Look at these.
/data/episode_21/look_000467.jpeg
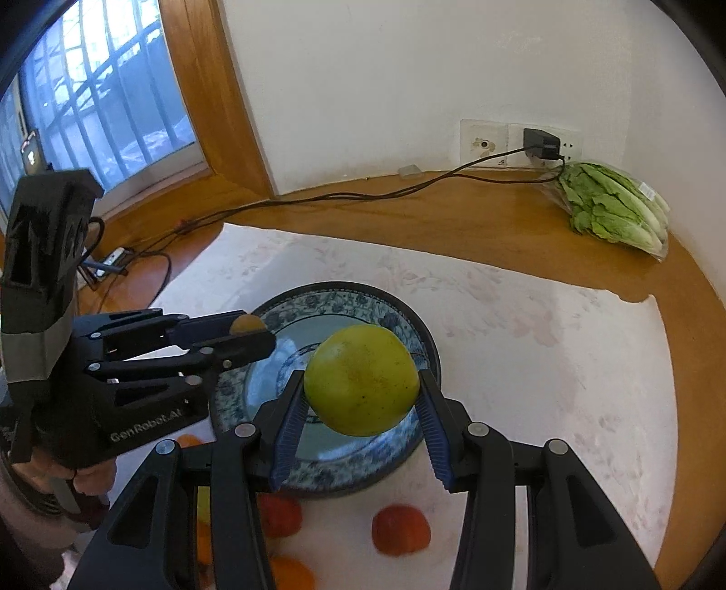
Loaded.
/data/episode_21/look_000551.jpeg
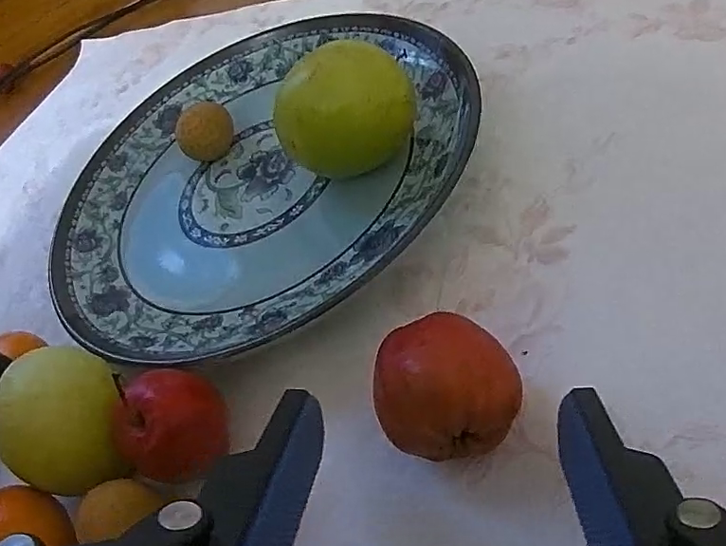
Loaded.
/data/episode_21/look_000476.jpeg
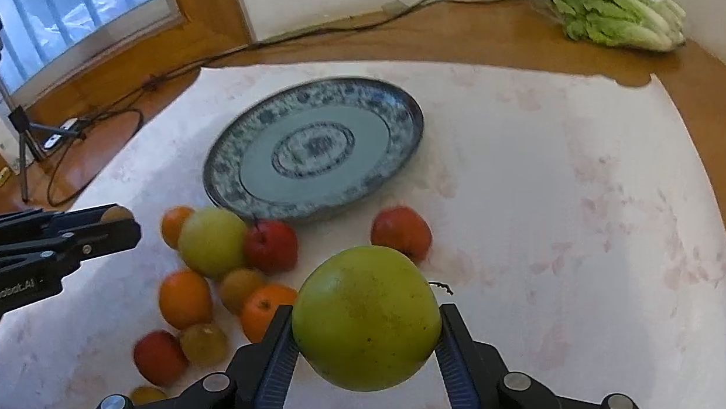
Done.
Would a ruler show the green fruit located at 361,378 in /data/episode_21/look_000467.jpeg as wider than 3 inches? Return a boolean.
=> false
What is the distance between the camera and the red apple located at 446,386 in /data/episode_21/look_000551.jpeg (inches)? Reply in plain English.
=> It's roughly 4.6 inches from the lens.
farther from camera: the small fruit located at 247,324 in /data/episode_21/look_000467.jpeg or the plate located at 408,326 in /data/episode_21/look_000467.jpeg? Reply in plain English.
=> The plate lies farther out.
